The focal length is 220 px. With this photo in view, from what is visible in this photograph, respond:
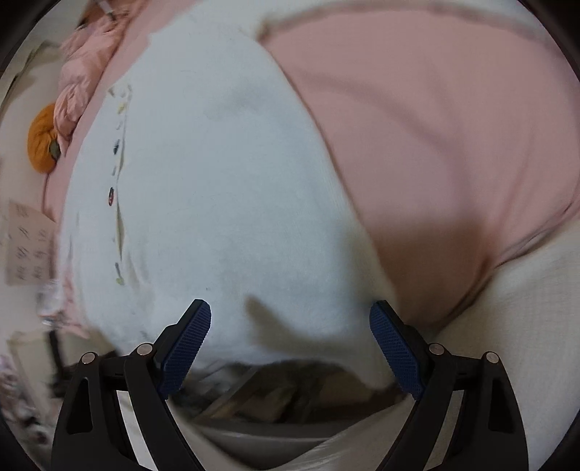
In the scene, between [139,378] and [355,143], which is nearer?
[139,378]

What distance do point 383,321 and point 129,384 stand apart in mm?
104

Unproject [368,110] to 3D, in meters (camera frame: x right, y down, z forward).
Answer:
(0.049, -0.081, 0.112)

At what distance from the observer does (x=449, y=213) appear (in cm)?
10.4

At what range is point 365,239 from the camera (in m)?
0.121

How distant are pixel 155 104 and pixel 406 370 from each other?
293 mm

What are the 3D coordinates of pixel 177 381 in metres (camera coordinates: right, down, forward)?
(-0.043, 0.053, 0.066)

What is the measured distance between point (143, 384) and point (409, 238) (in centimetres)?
13.9

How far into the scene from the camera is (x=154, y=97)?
174mm

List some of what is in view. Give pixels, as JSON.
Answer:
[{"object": "pink garment", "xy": [434, 126]}, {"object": "printed sheet", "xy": [29, 242]}, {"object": "cream cloth", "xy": [526, 308]}, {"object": "crumpled pink jacket", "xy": [83, 72]}]

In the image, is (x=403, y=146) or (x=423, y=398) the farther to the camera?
(x=403, y=146)

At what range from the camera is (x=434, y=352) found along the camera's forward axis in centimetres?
6.2

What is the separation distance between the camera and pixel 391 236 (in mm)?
118

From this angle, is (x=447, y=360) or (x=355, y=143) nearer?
(x=447, y=360)

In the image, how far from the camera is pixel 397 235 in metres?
0.116

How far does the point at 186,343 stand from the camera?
80 millimetres

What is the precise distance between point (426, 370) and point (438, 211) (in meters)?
0.088

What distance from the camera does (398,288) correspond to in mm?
119
